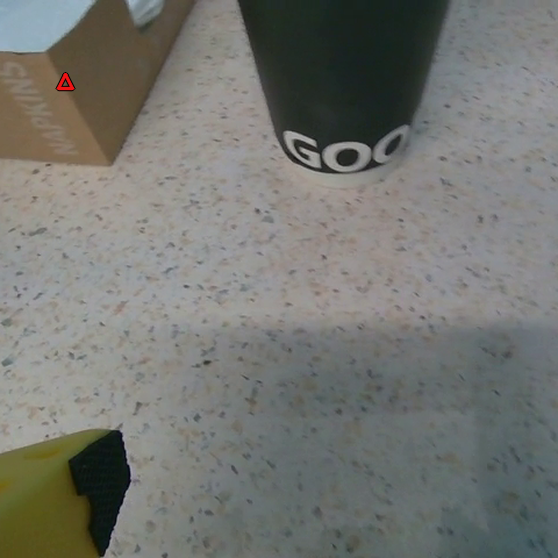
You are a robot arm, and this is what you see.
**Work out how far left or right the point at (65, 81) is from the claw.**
Left by 11.3 centimetres

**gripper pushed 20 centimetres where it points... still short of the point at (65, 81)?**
No

